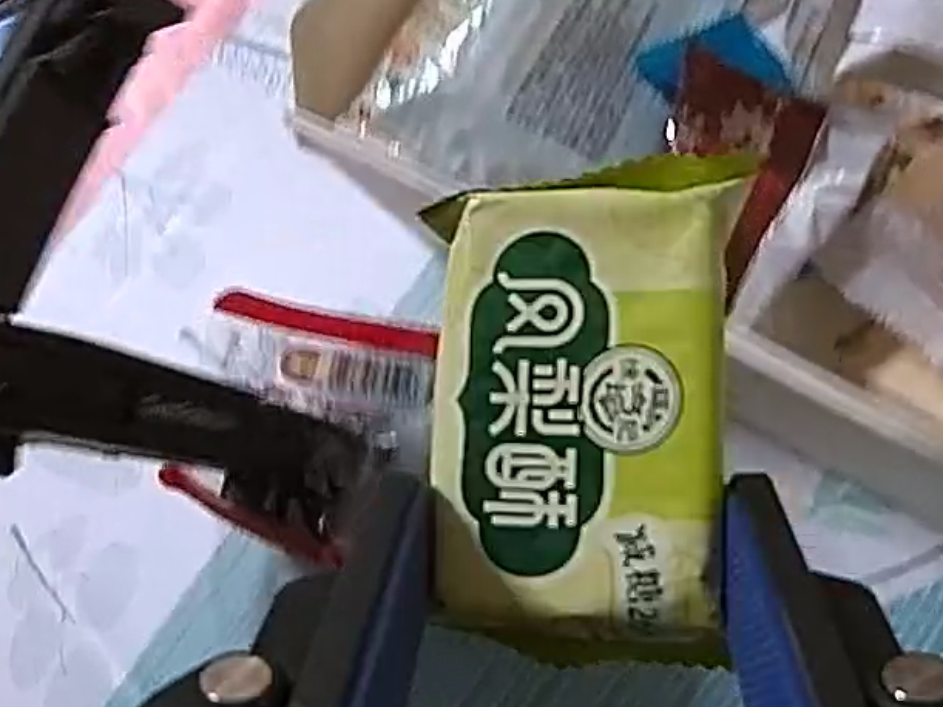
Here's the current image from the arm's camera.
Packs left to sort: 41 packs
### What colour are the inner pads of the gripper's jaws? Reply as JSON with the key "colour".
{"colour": "blue"}

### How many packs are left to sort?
41 packs

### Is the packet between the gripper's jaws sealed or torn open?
The packet looks sealed.

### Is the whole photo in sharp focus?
No, the photo is somewhat soft, and parts of the background are blurry.

### The green snack pack seen at 587,395 width (m)?
about 0.037 m

